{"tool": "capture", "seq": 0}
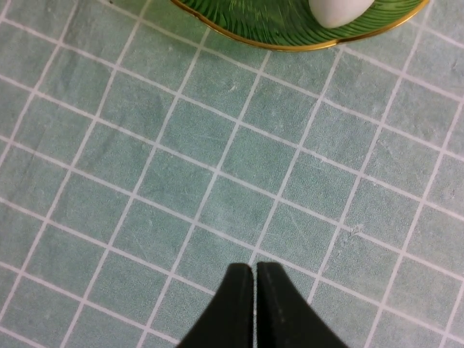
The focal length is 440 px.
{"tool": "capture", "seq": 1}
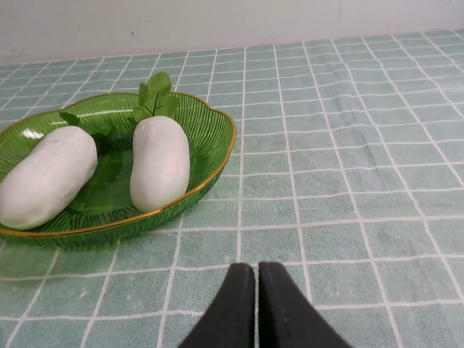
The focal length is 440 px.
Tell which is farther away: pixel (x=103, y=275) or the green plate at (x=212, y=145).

the green plate at (x=212, y=145)

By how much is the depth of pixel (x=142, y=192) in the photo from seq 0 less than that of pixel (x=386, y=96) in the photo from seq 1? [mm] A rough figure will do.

223 mm

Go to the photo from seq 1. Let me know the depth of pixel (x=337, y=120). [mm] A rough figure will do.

about 499 mm

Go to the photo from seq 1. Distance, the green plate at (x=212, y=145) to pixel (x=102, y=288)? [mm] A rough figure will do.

about 180 mm

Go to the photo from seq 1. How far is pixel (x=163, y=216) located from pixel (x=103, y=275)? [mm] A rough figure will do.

about 60 mm

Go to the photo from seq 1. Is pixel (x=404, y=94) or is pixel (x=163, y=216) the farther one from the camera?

pixel (x=404, y=94)

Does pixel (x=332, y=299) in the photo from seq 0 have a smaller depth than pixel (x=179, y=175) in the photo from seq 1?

yes

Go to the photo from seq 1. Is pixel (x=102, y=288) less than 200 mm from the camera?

no

